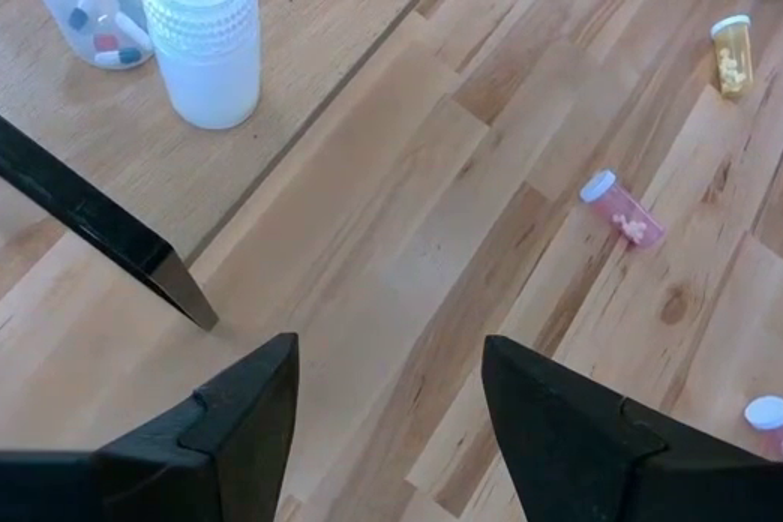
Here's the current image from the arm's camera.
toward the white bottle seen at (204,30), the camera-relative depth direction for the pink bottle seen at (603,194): closer
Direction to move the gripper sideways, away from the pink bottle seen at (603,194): left.
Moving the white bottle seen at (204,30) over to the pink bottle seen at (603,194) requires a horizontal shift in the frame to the right.
